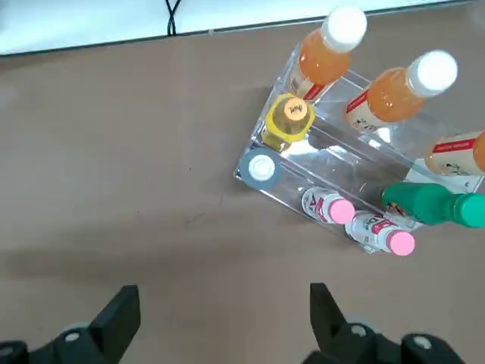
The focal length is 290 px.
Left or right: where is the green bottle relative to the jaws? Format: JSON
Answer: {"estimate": "right"}
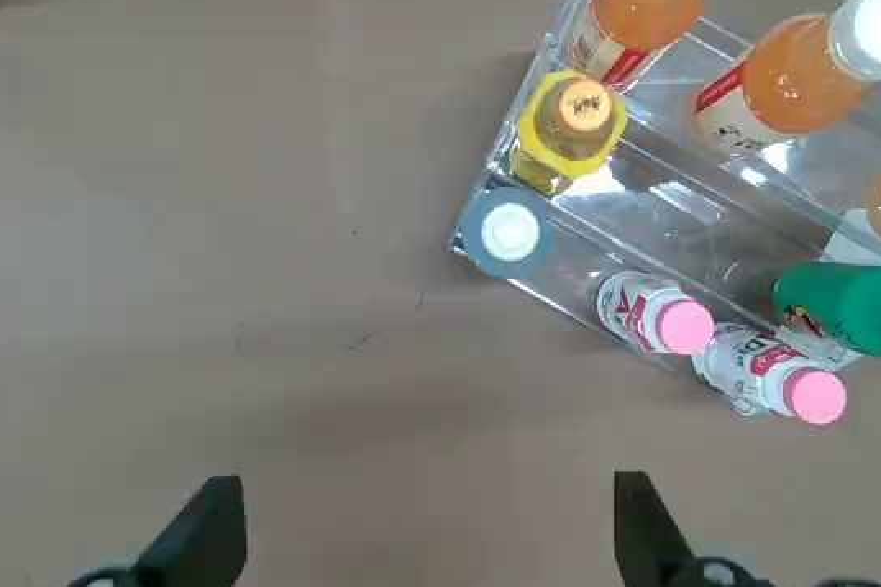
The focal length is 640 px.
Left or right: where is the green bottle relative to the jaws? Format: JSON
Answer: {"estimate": "right"}
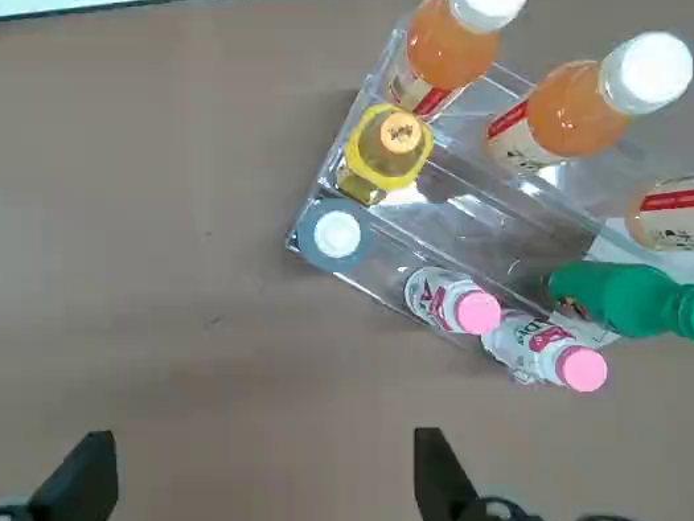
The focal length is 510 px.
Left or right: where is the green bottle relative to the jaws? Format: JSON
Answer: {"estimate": "right"}
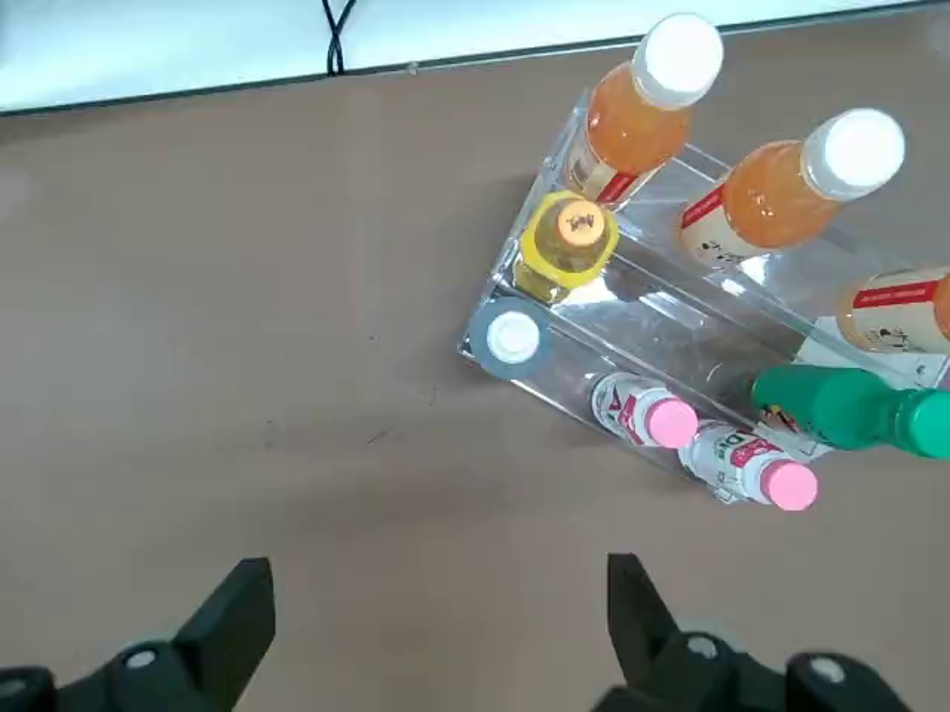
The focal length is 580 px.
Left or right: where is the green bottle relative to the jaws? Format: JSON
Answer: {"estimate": "right"}
